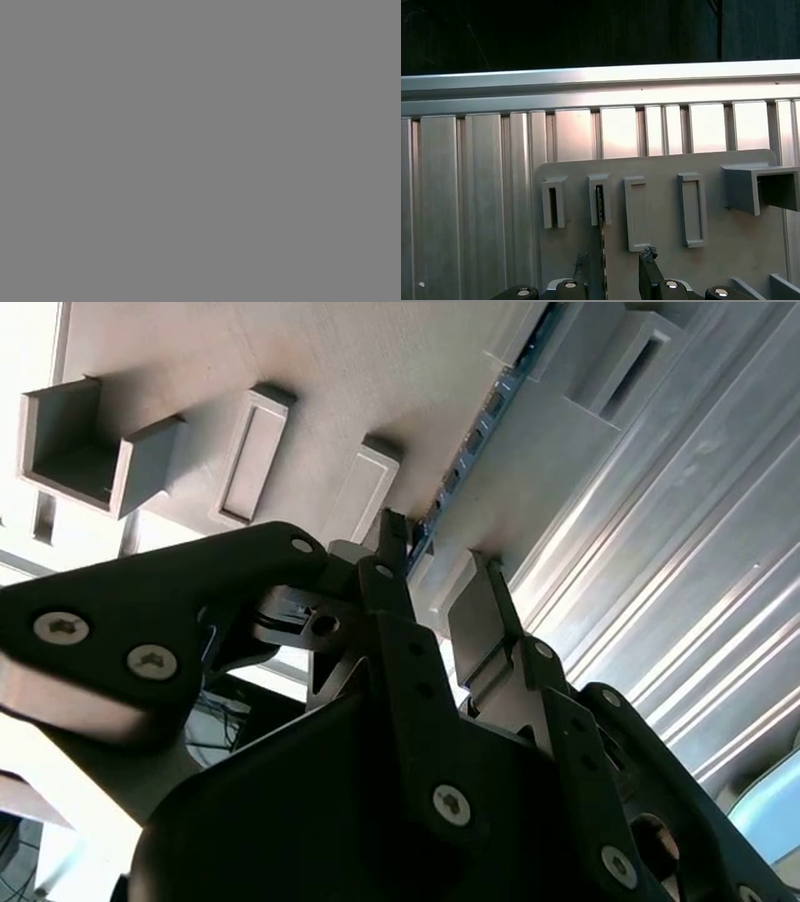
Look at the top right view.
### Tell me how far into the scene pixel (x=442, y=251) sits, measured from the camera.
9.0 inches.

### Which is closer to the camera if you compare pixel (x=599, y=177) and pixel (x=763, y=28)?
Pixel (x=599, y=177).

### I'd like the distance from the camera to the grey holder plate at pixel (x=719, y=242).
9.1 inches.

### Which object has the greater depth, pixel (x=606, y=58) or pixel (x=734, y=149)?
Pixel (x=606, y=58).

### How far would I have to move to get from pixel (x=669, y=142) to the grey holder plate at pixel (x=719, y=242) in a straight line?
3.7 inches.

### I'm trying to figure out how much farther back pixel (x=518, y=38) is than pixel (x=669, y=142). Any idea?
32.5 inches.

